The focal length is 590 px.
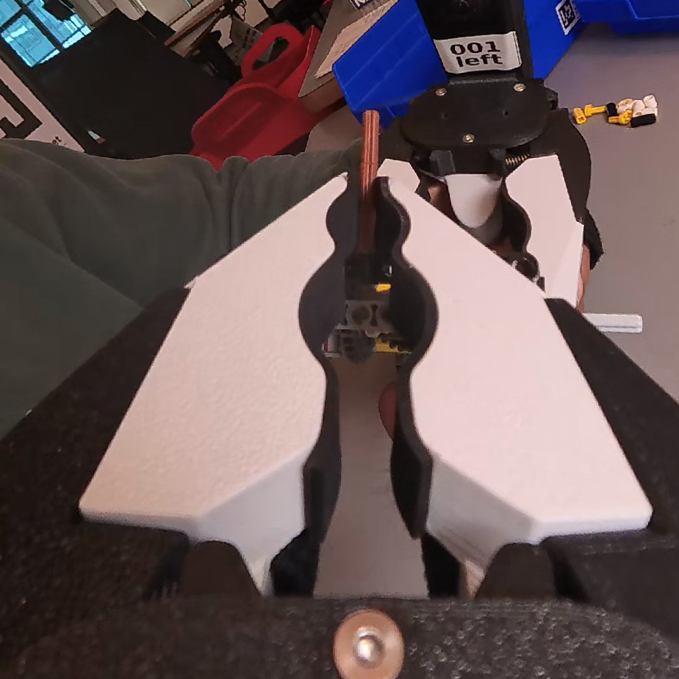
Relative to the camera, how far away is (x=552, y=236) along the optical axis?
0.228 m

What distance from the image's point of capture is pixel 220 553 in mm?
65

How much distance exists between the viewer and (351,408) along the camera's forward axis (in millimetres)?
395

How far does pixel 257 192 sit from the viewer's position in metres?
0.456

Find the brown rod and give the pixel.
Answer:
(368, 178)

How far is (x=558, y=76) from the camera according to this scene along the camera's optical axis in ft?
1.680

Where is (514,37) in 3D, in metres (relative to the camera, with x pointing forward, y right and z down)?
(0.248, 0.081, -0.141)

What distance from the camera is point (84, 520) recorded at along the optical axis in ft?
0.228

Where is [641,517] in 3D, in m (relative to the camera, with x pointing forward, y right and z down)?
(0.066, 0.033, 0.018)

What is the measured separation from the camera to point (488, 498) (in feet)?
0.228

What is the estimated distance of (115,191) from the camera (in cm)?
42.9
